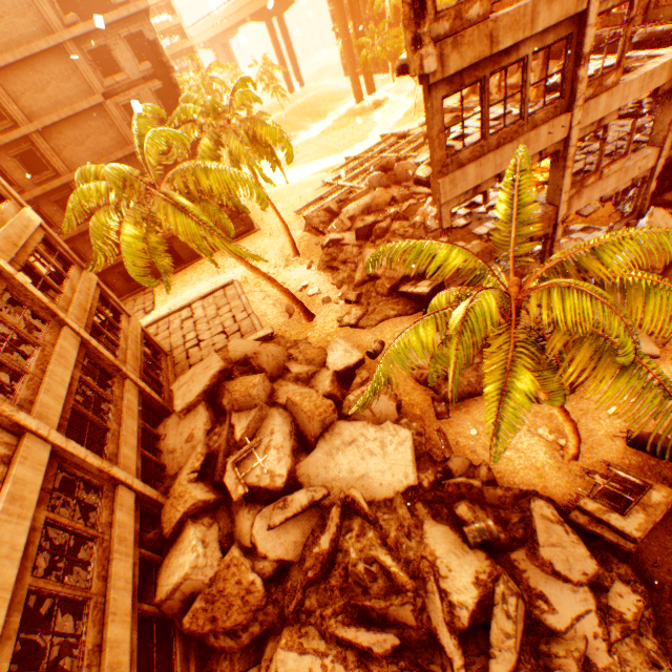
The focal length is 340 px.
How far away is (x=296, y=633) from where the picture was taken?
8.08 metres

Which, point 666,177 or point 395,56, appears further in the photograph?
point 395,56

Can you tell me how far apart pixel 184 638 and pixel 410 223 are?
20.1 metres

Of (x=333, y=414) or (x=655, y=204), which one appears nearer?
(x=333, y=414)

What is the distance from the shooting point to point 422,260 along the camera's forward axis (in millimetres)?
5887

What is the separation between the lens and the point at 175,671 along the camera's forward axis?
8.47 meters

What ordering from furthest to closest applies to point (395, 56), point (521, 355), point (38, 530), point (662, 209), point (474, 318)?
1. point (395, 56)
2. point (662, 209)
3. point (38, 530)
4. point (521, 355)
5. point (474, 318)

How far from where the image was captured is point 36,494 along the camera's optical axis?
24.0 feet

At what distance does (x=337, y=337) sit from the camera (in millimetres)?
16656

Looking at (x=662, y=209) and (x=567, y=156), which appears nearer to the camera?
(x=567, y=156)

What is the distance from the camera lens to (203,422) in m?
13.2

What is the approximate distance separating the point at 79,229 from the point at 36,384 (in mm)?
21635

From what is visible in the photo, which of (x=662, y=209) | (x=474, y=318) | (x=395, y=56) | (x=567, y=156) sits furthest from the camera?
(x=395, y=56)

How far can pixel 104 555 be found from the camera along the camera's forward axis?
324 inches

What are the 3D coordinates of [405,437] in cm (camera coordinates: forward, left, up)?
(1176, -244, -355)

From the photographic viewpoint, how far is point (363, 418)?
1267cm

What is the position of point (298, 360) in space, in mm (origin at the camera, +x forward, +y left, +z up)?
(15711, 1743, -1154)

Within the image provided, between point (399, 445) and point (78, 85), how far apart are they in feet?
95.0

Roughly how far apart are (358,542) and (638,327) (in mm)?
12146

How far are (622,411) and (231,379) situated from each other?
1403 cm

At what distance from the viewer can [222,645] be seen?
29.2ft

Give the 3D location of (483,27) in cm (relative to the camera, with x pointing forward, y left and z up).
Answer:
(781, -343, 716)

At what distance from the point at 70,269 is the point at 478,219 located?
17131 mm
